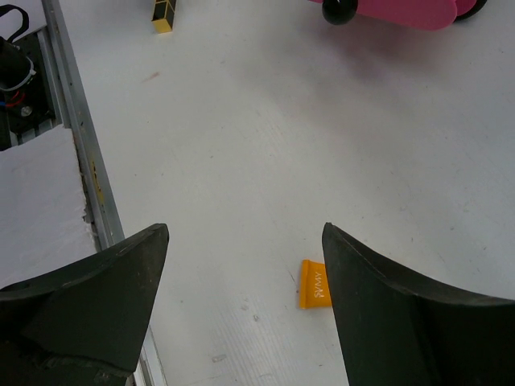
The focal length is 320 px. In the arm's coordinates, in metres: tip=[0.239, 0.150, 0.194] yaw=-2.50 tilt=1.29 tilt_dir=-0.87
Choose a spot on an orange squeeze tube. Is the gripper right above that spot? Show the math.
Orange squeeze tube: pixel (314, 284)
Going straight down, the gripper lands at: (286, 282)
Offset right in the picture ≈ 0.027 m
Offset up in the picture ≈ -0.004 m
Picture right, in the arm's axes = (cos(yaw), sin(yaw)) = (cos(-2.50), sin(-2.50)) = (-0.801, -0.598)
Picture up, in the arm's axes = (-sin(yaw), cos(yaw)) = (0.598, -0.801)
Move = offset right × picture right + offset up × picture up = 0.027 × (-0.801, -0.598) + (-0.004) × (0.598, -0.801) = (-0.024, -0.013) m
New position = tip + move = (0.239, 0.150) + (-0.024, -0.013) = (0.215, 0.137) m
Length of the move = √((-0.024)² + (-0.013)²) = 0.027 m
Lined up (within 0.02 m)? 0.027 ≥ 0.02, so no
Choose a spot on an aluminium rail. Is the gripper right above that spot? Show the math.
Aluminium rail: pixel (80, 145)
Going straight down, the gripper lands at: (286, 282)
Offset right in the picture ≈ -0.287 m
Offset up in the picture ≈ 0.196 m
Picture right, in the arm's axes = (cos(yaw), sin(yaw)) = (cos(-2.50), sin(-2.50)) = (-0.801, -0.598)
Picture up, in the arm's axes = (-sin(yaw), cos(yaw)) = (0.598, -0.801)
Move = offset right × picture right + offset up × picture up = -0.287 × (-0.801, -0.598) + 0.196 × (0.598, -0.801) = (0.347, 0.015) m
New position = tip + move = (0.239, 0.150) + (0.347, 0.015) = (0.586, 0.165) m
Length of the move = √(0.347² + 0.015²) = 0.347 m
Lined up (within 0.02 m)? 0.347 ≥ 0.02, so no
